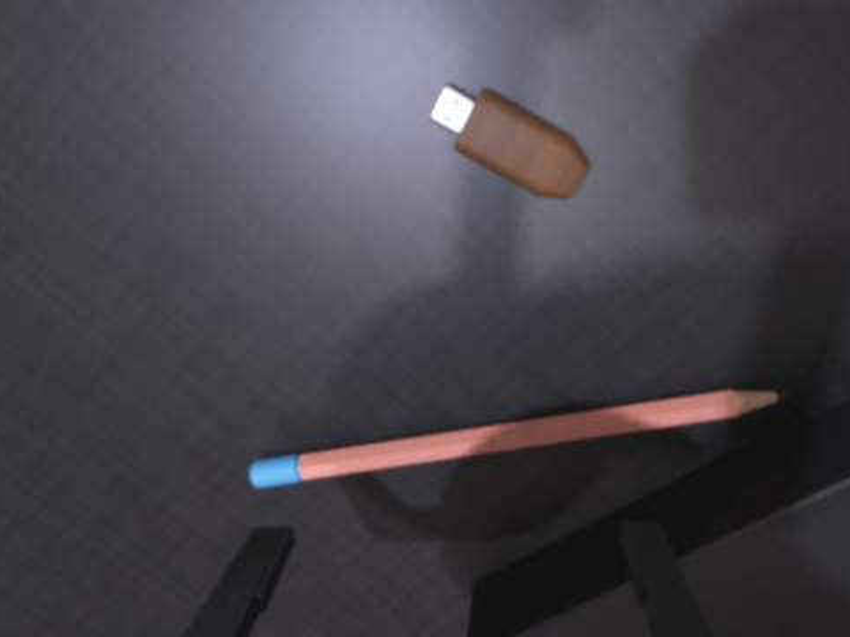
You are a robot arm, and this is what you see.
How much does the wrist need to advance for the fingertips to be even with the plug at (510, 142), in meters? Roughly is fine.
0.03 m

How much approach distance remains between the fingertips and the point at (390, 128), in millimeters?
34 mm

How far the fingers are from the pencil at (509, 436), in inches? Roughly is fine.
1 in

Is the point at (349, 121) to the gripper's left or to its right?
Left

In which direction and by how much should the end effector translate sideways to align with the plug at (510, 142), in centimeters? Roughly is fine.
Right by 1 cm

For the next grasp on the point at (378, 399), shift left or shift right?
Left

